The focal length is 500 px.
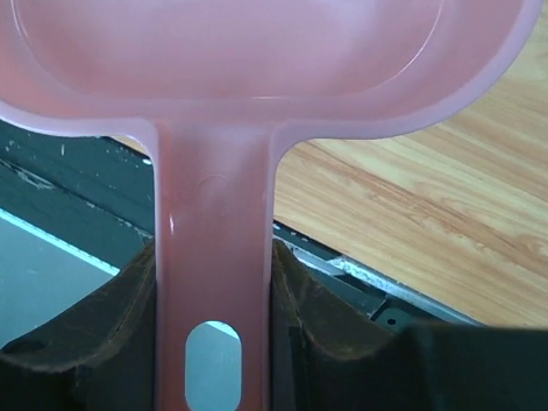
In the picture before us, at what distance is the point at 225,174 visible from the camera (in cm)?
10.9

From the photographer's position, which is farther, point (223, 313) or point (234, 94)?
point (234, 94)

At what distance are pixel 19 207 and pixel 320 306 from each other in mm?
387

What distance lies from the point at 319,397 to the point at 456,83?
0.253 ft

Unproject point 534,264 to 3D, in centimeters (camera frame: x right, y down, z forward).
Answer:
(17.1, 3.9, 35.3)

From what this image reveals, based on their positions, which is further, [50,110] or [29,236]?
[29,236]

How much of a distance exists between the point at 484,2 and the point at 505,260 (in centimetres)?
27.2

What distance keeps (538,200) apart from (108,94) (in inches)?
11.39

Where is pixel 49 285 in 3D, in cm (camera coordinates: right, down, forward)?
(-21.5, 7.7, 45.8)

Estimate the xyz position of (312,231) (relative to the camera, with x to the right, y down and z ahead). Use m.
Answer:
(0.027, 0.018, 0.372)

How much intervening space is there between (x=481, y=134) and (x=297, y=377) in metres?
0.264

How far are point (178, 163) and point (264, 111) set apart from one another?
0.023 metres

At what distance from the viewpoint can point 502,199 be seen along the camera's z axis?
332 millimetres

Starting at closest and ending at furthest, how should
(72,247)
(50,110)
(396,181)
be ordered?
(50,110), (396,181), (72,247)

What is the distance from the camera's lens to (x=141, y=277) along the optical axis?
0.353 feet

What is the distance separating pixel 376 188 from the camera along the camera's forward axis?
34.3 cm

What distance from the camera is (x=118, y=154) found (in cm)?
36.4

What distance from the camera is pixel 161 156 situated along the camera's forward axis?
0.107 metres

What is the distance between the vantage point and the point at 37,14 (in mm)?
123

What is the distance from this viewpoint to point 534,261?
352mm

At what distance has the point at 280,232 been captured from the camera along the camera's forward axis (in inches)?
14.75

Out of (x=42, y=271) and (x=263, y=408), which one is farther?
(x=42, y=271)

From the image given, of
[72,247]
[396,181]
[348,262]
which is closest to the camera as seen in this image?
[396,181]
